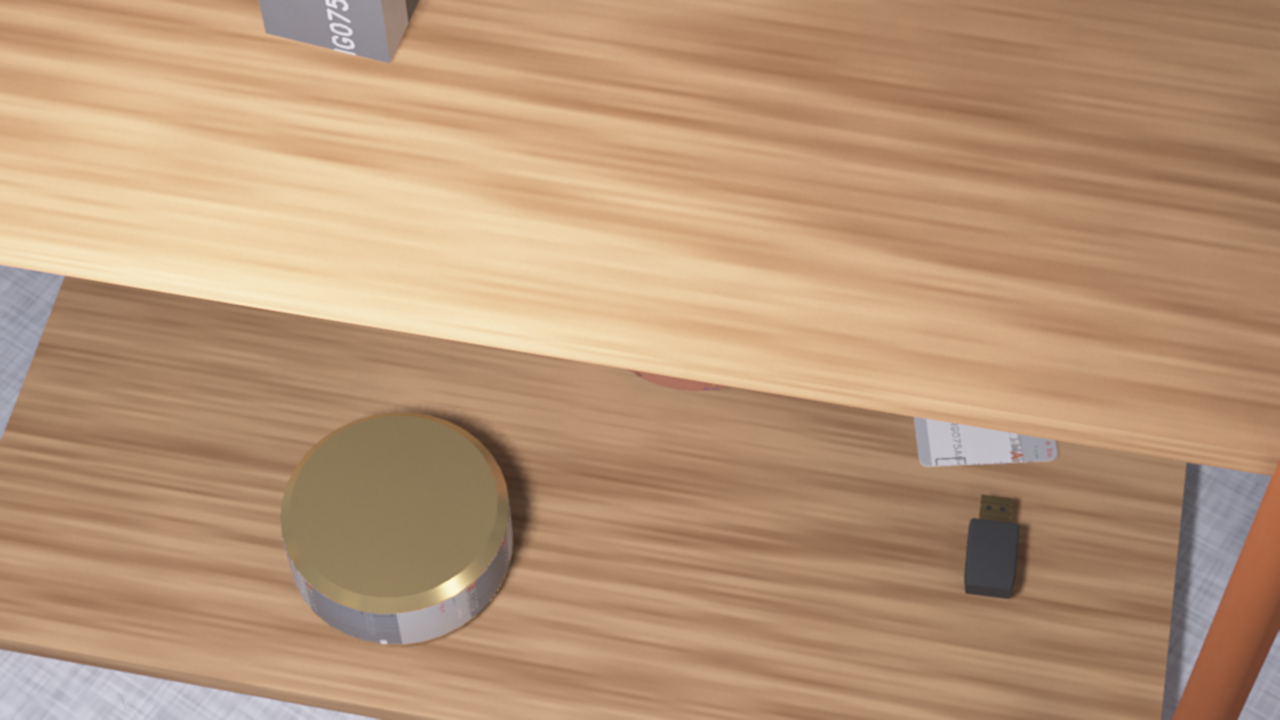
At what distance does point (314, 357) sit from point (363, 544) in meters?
0.113

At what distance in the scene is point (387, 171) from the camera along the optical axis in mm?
722

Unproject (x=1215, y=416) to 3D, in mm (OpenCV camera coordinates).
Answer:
(154, 15, 676)

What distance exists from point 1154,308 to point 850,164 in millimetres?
95

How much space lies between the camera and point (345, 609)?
92.4 centimetres

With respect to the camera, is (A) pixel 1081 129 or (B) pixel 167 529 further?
(B) pixel 167 529

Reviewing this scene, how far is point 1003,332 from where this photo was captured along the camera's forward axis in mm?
691

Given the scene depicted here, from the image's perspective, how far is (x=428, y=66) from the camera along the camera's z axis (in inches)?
29.22

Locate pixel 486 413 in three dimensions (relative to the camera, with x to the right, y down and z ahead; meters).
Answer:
(-0.061, 0.021, 1.000)

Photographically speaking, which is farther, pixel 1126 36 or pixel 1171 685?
pixel 1171 685

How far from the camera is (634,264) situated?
70.4 cm

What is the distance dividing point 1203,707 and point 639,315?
0.748ft

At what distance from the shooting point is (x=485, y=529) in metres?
0.932

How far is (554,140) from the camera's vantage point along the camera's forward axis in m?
0.727

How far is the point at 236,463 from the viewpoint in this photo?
3.243ft

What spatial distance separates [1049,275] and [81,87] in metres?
0.284

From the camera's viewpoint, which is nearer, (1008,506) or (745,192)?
(745,192)
